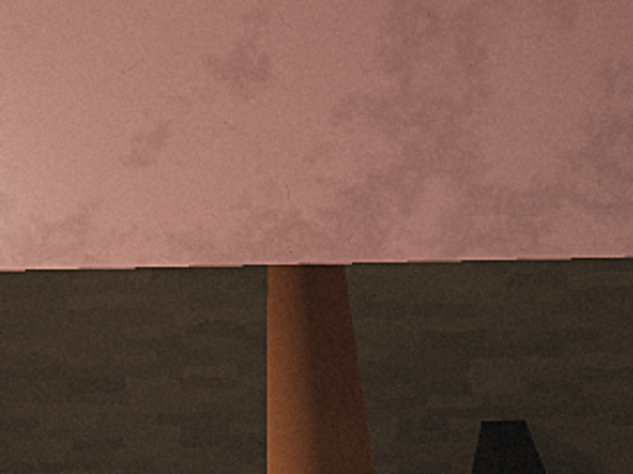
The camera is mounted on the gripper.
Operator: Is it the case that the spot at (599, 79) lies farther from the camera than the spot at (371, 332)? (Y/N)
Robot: N
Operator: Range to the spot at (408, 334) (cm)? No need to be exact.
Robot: roughly 160 cm
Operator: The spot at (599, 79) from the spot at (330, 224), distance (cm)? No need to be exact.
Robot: roughly 14 cm
